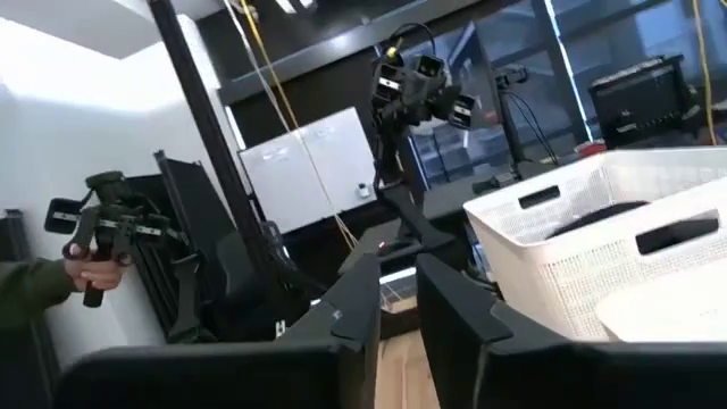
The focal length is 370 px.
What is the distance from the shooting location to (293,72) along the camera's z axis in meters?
3.582

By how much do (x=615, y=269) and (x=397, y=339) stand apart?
491mm

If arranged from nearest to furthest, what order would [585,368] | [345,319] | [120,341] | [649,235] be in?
[585,368] → [345,319] → [649,235] → [120,341]

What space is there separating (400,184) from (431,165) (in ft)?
9.097

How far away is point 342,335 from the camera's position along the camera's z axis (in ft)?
0.203

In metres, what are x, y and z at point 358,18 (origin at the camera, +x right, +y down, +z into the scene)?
(-0.104, -1.753, 3.460)

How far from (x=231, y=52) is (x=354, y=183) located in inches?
70.32

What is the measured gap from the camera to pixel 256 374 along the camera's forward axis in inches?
1.46

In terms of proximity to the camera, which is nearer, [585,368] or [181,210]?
[585,368]

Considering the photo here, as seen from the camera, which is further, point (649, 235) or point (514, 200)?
point (514, 200)

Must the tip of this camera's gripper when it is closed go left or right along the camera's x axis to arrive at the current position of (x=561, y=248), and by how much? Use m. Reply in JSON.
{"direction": "right", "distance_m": 0.182}

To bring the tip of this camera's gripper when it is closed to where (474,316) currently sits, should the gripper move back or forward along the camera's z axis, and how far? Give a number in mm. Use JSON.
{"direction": "back", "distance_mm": 40}

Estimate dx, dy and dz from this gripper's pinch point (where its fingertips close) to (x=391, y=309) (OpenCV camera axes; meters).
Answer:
(0.044, 0.240, 0.817)

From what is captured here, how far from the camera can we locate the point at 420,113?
60.7 cm

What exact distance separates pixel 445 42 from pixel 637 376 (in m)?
3.864

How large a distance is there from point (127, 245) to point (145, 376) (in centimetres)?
71.5

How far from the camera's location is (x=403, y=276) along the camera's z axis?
121.5 centimetres

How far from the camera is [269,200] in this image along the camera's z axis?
367.5cm

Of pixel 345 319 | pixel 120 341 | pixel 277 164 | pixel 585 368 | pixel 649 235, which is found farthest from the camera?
pixel 277 164

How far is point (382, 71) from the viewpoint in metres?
0.583

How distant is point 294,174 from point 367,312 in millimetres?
3643

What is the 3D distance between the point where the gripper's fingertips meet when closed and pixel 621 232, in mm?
352

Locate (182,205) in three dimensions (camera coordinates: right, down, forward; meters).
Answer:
(-1.216, -0.006, 2.398)

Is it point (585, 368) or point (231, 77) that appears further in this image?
point (231, 77)

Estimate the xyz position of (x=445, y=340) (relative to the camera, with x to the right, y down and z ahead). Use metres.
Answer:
(0.017, 0.029, 0.081)

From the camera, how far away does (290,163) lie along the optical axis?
11.854 ft

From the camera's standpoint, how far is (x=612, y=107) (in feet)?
7.585
